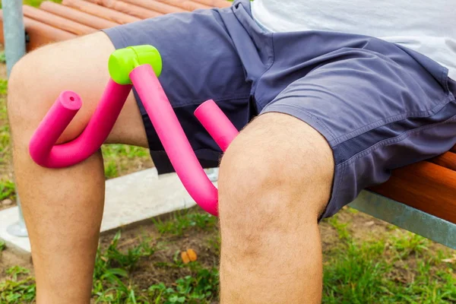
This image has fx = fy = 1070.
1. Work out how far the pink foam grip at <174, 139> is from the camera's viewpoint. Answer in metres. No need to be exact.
1.2
